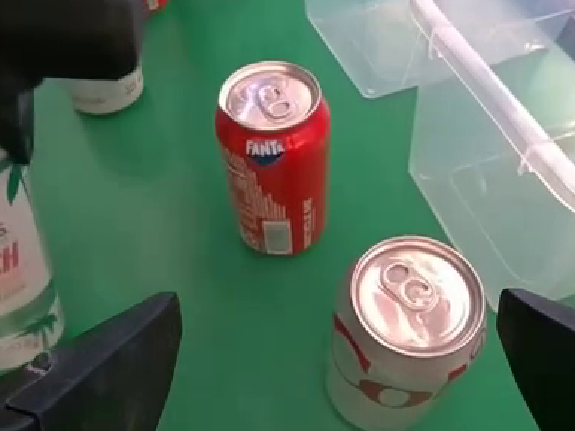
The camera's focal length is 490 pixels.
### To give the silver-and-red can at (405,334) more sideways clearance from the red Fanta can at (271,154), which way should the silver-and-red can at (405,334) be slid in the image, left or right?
right

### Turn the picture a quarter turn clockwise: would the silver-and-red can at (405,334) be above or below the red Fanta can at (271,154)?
below

